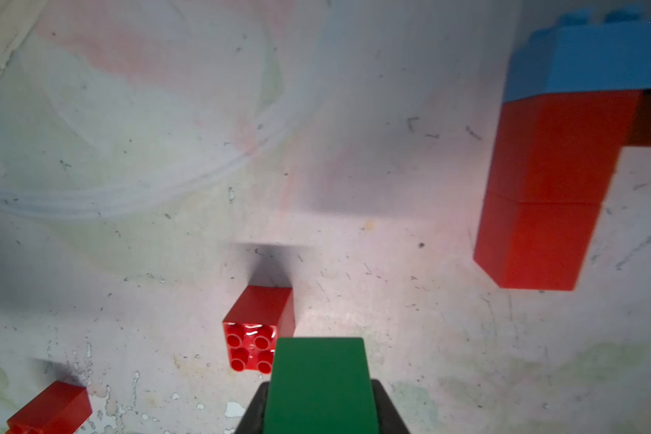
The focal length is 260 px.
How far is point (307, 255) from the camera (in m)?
0.169
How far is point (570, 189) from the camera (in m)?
0.111
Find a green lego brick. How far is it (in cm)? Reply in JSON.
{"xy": [319, 414], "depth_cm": 7.0}
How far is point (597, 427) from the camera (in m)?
0.180
